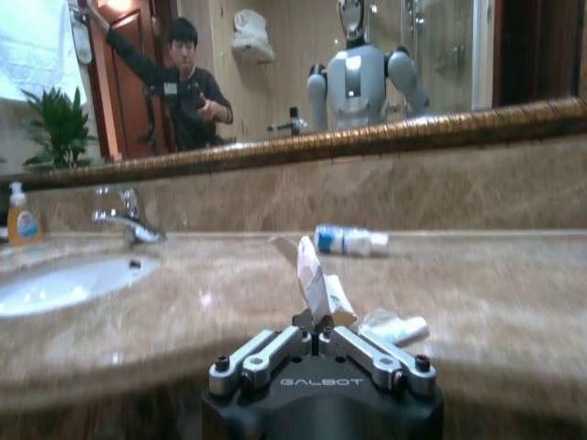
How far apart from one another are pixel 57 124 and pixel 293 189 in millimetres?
1249

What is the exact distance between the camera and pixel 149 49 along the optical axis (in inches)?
92.86

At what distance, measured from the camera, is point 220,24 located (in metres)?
2.470

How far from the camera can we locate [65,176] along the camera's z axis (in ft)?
3.446

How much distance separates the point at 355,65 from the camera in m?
1.414

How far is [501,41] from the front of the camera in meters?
1.422

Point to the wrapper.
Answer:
[308,274]

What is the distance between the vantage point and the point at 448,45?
256.8cm

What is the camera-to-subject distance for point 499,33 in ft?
4.613

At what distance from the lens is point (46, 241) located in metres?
1.040

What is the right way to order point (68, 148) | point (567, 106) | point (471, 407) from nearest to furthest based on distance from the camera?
point (471, 407) < point (567, 106) < point (68, 148)

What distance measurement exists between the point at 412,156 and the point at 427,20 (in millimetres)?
2497

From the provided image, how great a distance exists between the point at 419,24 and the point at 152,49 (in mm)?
2278

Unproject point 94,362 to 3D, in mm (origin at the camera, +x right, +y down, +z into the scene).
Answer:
(-245, 125, 360)

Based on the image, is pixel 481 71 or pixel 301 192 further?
pixel 481 71

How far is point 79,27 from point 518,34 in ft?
7.684

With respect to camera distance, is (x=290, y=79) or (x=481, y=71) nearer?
(x=481, y=71)

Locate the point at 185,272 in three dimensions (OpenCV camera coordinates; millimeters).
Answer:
(-216, 69, 583)
